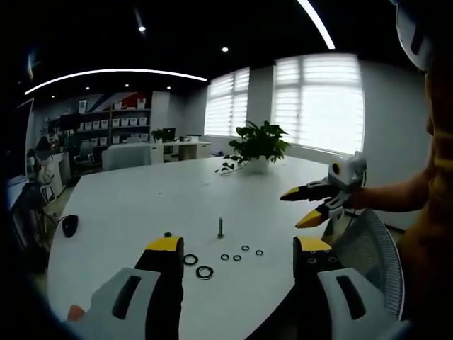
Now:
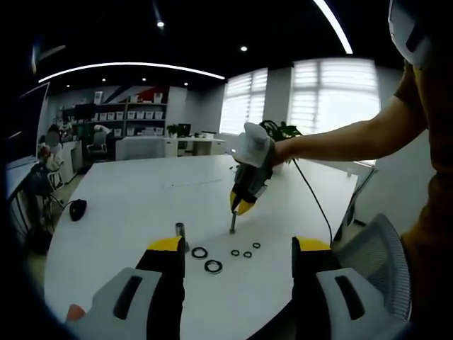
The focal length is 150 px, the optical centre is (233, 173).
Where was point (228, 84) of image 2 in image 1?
[211, 86]
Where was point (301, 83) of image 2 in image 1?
[284, 81]
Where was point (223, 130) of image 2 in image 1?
[207, 132]
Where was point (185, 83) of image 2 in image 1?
[168, 87]
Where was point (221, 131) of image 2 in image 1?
[205, 133]
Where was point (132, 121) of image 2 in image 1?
[117, 128]
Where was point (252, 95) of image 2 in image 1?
[235, 95]
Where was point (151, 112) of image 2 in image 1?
[136, 118]
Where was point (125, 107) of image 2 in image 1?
[109, 115]
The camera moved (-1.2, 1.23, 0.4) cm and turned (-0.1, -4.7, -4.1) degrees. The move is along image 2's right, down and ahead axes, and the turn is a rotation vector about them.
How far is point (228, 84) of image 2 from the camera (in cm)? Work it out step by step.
In image 1: (211, 86)
Lens distortion: too large to triangulate
Estimated depth ≈ 418.9 cm
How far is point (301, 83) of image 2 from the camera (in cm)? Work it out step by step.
In image 1: (284, 81)
Lens distortion: too large to triangulate
Estimated depth ≈ 231.9 cm
